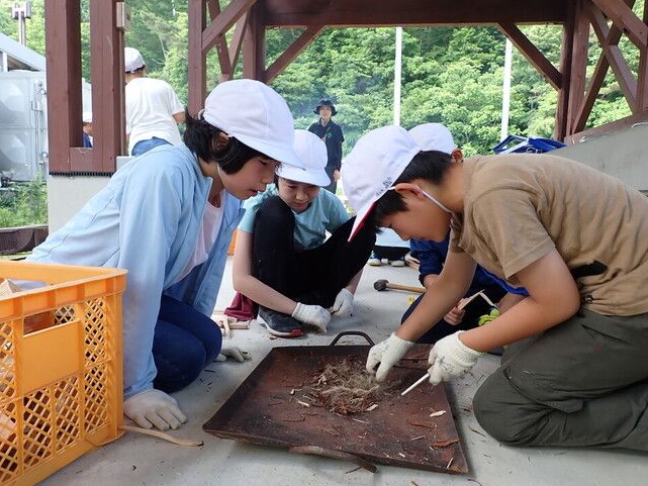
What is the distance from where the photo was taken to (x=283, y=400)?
156cm

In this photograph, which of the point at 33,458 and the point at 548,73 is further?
the point at 548,73

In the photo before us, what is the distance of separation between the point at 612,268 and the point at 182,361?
4.11 feet

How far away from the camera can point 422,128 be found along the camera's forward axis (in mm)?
2488

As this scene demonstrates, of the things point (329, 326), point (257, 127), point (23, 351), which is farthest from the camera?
point (329, 326)

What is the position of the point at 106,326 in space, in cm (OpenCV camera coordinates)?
(-52, 20, 128)

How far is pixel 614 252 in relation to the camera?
130 cm

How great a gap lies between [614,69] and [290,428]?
15.5 feet

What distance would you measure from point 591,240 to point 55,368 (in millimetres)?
1271

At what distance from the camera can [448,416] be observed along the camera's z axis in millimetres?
1463

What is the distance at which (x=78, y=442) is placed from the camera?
4.05 feet

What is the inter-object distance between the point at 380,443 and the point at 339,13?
561 cm

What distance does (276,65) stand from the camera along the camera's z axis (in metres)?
6.02

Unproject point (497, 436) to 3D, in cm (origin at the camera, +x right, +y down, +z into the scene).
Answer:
(47, 52, 142)

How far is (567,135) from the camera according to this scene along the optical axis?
18.7ft

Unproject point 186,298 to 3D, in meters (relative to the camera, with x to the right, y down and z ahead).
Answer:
(-0.53, 0.21, 2.03)

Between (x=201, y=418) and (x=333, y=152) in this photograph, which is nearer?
(x=201, y=418)

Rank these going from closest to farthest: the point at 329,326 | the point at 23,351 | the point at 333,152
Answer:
the point at 23,351, the point at 329,326, the point at 333,152

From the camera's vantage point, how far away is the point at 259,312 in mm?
2584

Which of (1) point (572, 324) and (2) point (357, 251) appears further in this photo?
(2) point (357, 251)

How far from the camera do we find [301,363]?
72.6 inches

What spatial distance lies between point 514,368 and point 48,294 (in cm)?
118

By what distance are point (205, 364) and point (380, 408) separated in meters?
0.63
